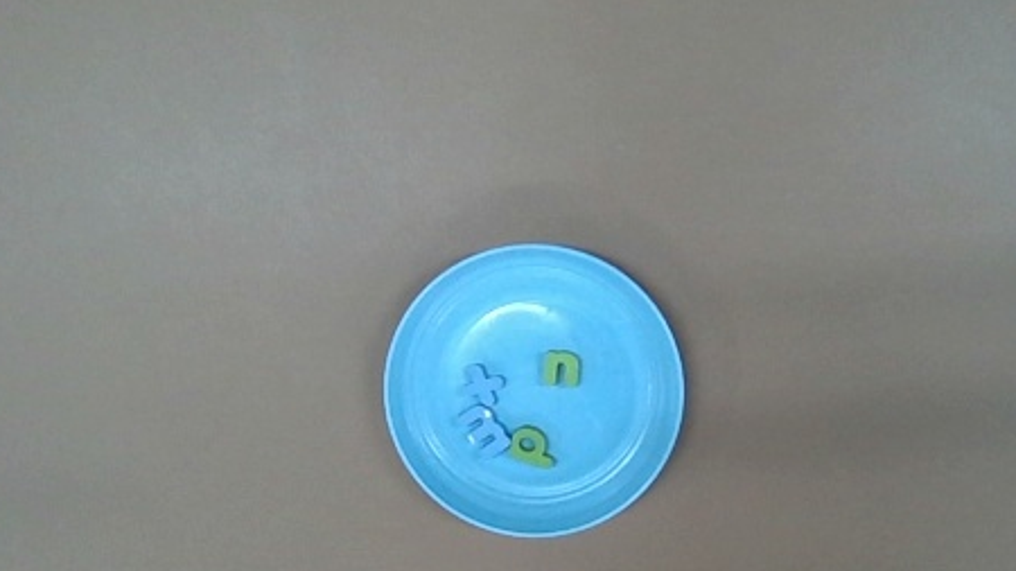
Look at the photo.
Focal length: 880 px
- How much distance separates the camera from the blue plate at (536, 373)? Use centimeters. Number only.
= 59.9
- Quick check: width of the blue plate at (536, 373)? Use centimeters. Number only.
= 19.9
